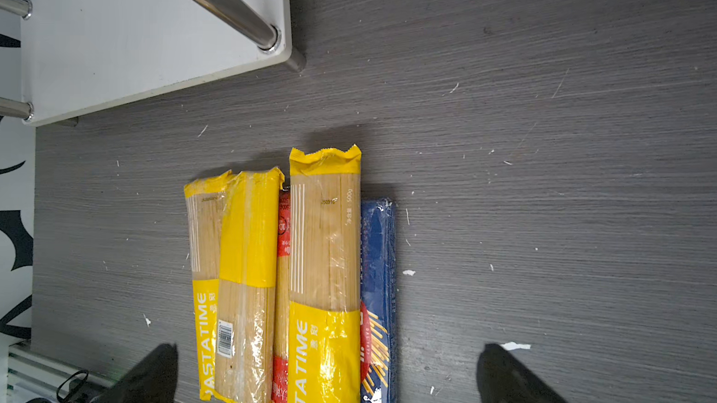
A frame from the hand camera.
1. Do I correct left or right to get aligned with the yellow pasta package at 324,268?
left
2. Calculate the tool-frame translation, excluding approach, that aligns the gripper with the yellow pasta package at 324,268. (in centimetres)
left 1.5 centimetres, then down 12.9 centimetres
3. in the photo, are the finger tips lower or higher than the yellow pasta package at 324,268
lower
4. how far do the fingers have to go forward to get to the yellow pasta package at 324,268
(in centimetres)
18.4 centimetres
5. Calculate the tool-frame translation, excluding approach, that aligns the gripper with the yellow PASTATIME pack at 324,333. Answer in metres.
left 0.014 metres, then down 0.180 metres
